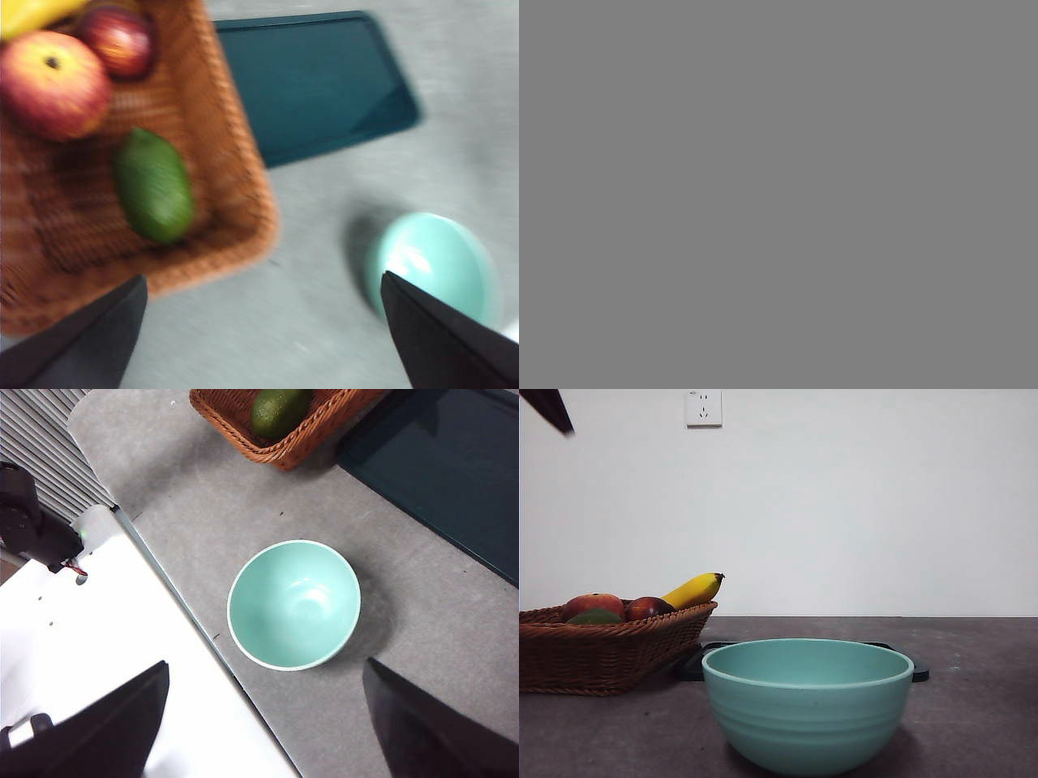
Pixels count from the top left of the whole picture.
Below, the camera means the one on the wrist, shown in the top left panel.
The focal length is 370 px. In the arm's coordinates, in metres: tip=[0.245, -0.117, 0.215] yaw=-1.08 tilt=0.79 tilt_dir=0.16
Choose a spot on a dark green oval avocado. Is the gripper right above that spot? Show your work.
Dark green oval avocado: pixel (153, 186)
Going straight down, the gripper lands at: (192, 317)
Gap right in the image ≈ -0.040 m
Gap up in the image ≈ 0.082 m
Image right, in the arm's axes = (cos(yaw), sin(yaw)) = (cos(-1.08), sin(-1.08)) = (0.471, -0.882)
Image up, in the arm's axes = (-sin(yaw), cos(yaw)) = (0.882, 0.471)
Move = gap right × image right + gap up × image up = -0.040 × (0.471, -0.882) + 0.082 × (0.882, 0.471) = (0.053, 0.074) m
Goal = tip + move = (0.245, -0.117) + (0.053, 0.074) = (0.298, -0.043) m
Distance to move = √(0.053² + 0.074²) = 0.091 m
Lined up (within 0.02 m)? 0.091 ≥ 0.02, so no
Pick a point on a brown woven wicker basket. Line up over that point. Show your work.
Brown woven wicker basket: pixel (236, 178)
Going straight down, the gripper lands at: (192, 317)
Gap right in the image ≈ 0.022 m
Gap up in the image ≈ 0.104 m
Image right, in the arm's axes = (cos(yaw), sin(yaw)) = (cos(-1.08), sin(-1.08)) = (0.471, -0.882)
Image up, in the arm's axes = (-sin(yaw), cos(yaw)) = (0.882, 0.471)
Move = gap right × image right + gap up × image up = 0.022 × (0.471, -0.882) + 0.104 × (0.882, 0.471) = (0.102, 0.030) m
Goal = tip + move = (0.245, -0.117) + (0.102, 0.030) = (0.347, -0.087) m
Distance to move = √(0.102² + 0.030²) = 0.106 m
Already lined up (within 0.02 m)? 0.106 ≥ 0.02, so no
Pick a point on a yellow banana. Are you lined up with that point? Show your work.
Yellow banana: pixel (32, 12)
Going straight down, the gripper lands at: (192, 317)
Gap right in the image ≈ -0.138 m
Gap up in the image ≈ 0.209 m
Image right, in the arm's axes = (cos(yaw), sin(yaw)) = (cos(-1.08), sin(-1.08)) = (0.471, -0.882)
Image up, in the arm's axes = (-sin(yaw), cos(yaw)) = (0.882, 0.471)
Move = gap right × image right + gap up × image up = -0.138 × (0.471, -0.882) + 0.209 × (0.882, 0.471) = (0.119, 0.220) m
Goal = tip + move = (0.245, -0.117) + (0.119, 0.220) = (0.364, 0.103) m
Distance to move = √(0.119² + 0.220²) = 0.250 m
Lined up (within 0.02 m)? 0.250 ≥ 0.02, so no
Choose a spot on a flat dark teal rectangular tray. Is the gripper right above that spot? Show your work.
Flat dark teal rectangular tray: pixel (313, 81)
Going straight down, the gripper lands at: (192, 317)
Gap right in the image ≈ 0.116 m
Gap up in the image ≈ 0.251 m
Image right, in the arm's axes = (cos(yaw), sin(yaw)) = (cos(-1.08), sin(-1.08)) = (0.471, -0.882)
Image up, in the arm's axes = (-sin(yaw), cos(yaw)) = (0.882, 0.471)
Move = gap right × image right + gap up × image up = 0.116 × (0.471, -0.882) + 0.251 × (0.882, 0.471) = (0.276, 0.016) m
Goal = tip + move = (0.245, -0.117) + (0.276, 0.016) = (0.521, -0.101) m
Distance to move = √(0.276² + 0.016²) = 0.276 m
Lined up (within 0.02 m)? 0.276 ≥ 0.02, so no
